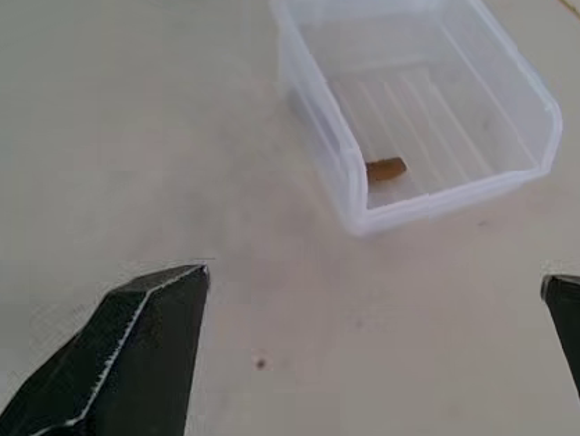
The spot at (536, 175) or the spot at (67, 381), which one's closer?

spot at (67, 381)

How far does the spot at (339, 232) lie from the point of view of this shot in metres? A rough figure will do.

0.23

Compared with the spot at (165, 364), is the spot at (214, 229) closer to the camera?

no

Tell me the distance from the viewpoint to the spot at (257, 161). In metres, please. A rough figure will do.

0.25

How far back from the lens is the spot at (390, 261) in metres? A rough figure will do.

0.22

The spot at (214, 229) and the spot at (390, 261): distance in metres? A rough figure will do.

0.07

